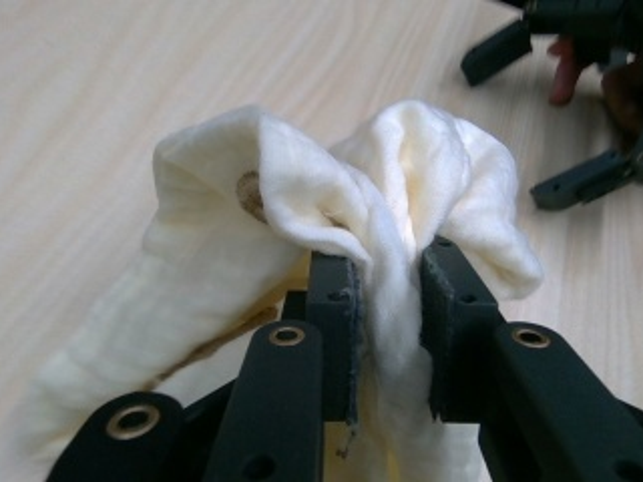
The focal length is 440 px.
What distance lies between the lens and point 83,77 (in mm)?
222

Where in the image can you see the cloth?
[250, 231]

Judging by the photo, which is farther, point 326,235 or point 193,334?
point 193,334

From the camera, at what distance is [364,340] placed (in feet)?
0.307

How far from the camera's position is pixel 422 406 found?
88 mm

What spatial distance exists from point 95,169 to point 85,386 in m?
0.100

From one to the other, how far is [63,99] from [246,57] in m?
0.095

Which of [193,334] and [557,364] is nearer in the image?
[557,364]

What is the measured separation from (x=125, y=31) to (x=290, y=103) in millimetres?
101

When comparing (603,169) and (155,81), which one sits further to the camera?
(155,81)

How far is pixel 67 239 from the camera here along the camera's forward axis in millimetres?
176

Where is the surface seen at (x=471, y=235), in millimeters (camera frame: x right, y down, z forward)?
(40, -1, 115)

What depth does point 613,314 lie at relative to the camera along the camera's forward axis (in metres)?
0.194

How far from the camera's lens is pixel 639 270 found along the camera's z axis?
0.210m

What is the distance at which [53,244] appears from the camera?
0.174 metres

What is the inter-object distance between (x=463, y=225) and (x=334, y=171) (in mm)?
42

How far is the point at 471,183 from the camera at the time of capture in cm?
12.4

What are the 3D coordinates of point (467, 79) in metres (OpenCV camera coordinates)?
(0.091, -0.101, 0.267)
